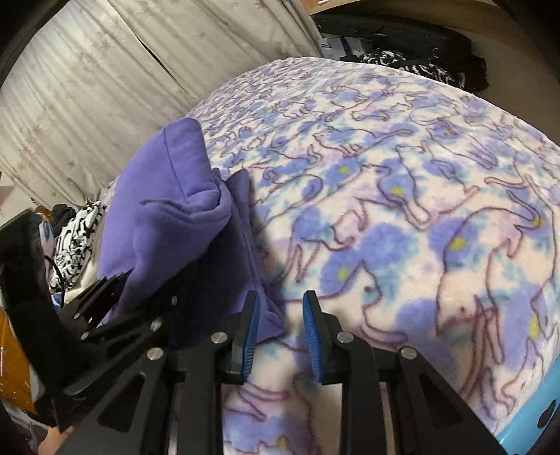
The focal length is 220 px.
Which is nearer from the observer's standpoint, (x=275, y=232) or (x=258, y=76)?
(x=275, y=232)

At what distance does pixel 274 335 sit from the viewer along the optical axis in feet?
0.524

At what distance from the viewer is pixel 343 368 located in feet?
0.206

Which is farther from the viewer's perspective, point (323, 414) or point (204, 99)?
point (204, 99)

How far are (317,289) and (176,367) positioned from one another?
133 millimetres

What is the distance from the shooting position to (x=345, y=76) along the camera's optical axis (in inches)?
15.03

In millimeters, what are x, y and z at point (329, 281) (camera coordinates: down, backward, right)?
(33, -172, 40)

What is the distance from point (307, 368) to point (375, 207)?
14.8cm

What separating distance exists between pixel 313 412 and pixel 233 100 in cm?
83.1

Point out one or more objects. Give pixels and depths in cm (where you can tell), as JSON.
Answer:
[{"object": "blanket", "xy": [420, 196], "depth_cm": 16.3}, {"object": "purple garment", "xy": [168, 217]}]

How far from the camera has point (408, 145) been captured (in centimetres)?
20.7

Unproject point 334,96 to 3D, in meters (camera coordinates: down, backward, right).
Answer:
(-0.291, -0.351, 0.107)

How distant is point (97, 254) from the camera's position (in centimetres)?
45.6

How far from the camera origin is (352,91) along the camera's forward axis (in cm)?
33.3

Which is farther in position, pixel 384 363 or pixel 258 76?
pixel 258 76

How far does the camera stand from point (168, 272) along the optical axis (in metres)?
0.127

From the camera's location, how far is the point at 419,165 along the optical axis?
0.183 m

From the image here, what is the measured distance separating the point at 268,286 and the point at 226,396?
0.364 feet
